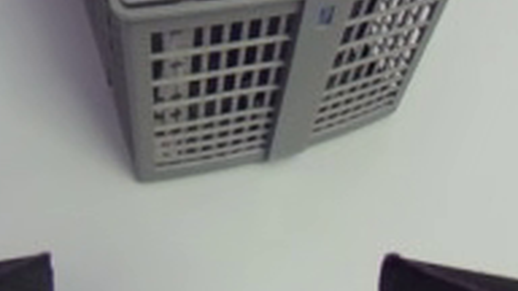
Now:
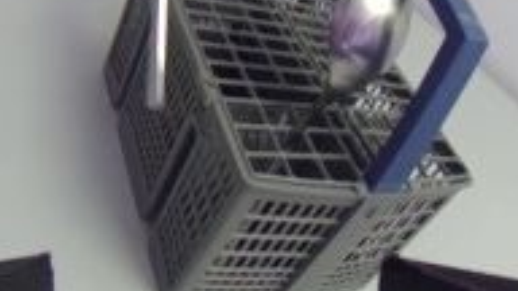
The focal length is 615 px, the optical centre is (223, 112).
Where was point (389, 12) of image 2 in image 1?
out of view
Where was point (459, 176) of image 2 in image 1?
out of view
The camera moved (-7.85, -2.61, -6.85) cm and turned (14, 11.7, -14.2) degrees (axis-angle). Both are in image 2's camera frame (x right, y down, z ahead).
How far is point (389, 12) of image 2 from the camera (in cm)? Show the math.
In image 1: out of view, so can't triangulate
Depth ≈ 25.8 cm
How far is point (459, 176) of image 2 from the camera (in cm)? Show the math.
In image 1: out of view, so can't triangulate
Depth ≈ 31.9 cm
